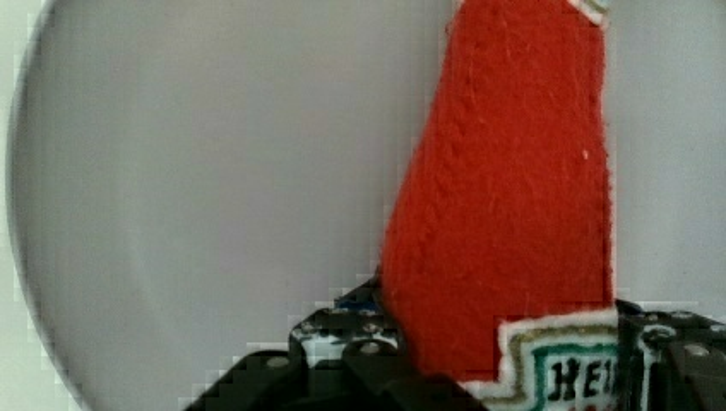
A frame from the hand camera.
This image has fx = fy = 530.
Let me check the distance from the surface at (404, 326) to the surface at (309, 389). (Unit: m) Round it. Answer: 0.04 metres.
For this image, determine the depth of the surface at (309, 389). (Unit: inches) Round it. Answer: 4 inches.
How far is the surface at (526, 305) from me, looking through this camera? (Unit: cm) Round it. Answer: 13 centimetres.
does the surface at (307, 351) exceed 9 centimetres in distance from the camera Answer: Yes.
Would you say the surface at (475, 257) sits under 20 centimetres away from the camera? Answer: Yes.
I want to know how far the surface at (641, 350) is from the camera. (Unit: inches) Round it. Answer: 5 inches.
